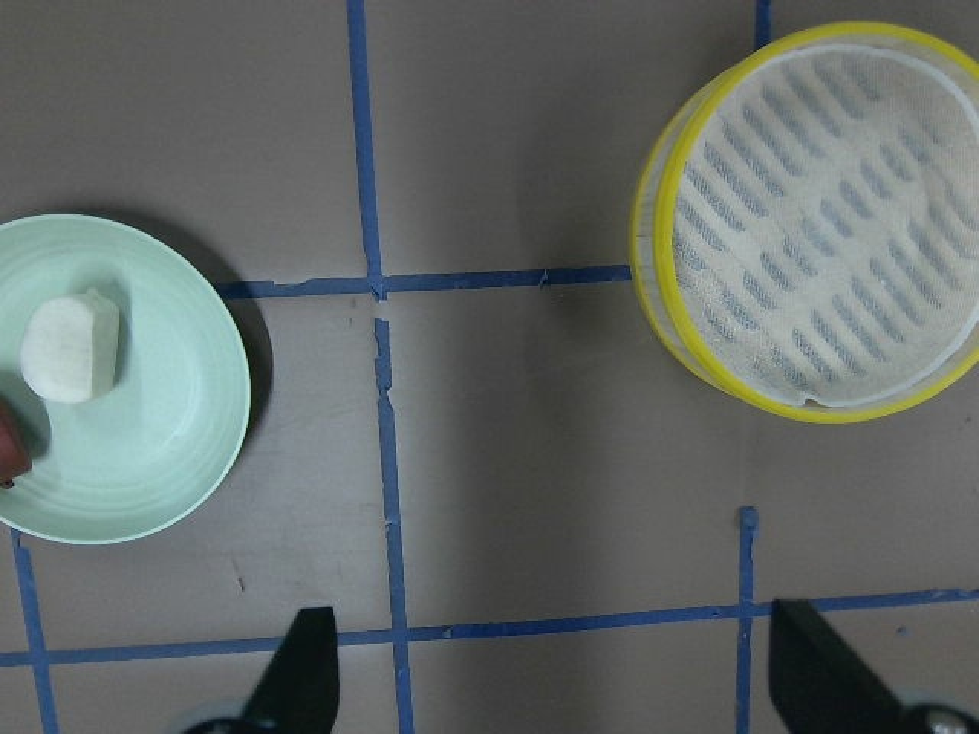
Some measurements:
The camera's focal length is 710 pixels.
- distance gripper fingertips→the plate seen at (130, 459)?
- 0.381 m
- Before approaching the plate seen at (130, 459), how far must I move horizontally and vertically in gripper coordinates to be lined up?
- left: 0.247 m, down: 0.033 m
